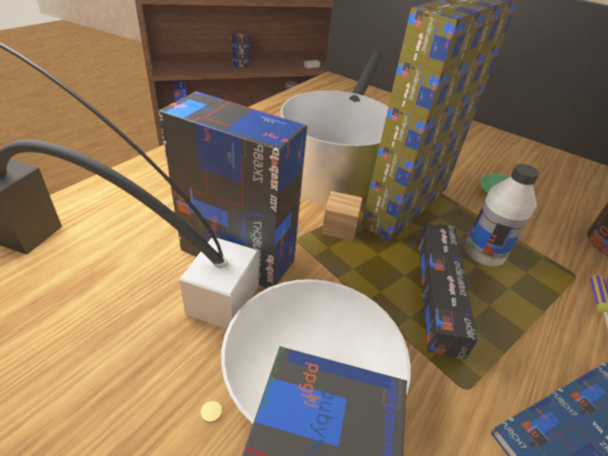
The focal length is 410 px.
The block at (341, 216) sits 58.4 cm from the camera.
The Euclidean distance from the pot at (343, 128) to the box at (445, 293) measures 41.4 cm.
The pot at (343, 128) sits 78.9 cm from the camera.
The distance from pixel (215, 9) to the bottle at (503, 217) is 141.0 cm.
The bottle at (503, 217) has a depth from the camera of 54.0 cm.
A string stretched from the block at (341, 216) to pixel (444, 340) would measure 21.9 cm.
